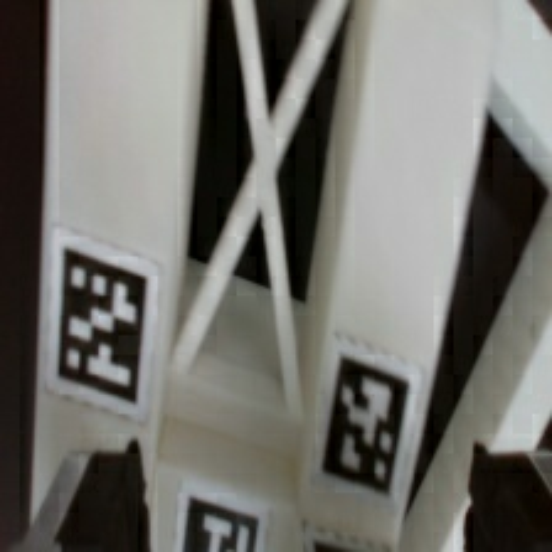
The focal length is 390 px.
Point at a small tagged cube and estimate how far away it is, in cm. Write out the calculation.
Location: (102, 304)
Edges: (51, 319), (154, 329)
Span in pixels = sqrt((154 - 51)^2 + (329 - 319)^2) = 103 px
Physical span: about 2.5 cm
Depth = focal length * physical span / span in pixels = 390 * 2.5 / 103 = 9.5 cm
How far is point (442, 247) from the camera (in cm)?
10.0
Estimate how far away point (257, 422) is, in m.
0.115
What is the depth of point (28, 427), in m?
0.205
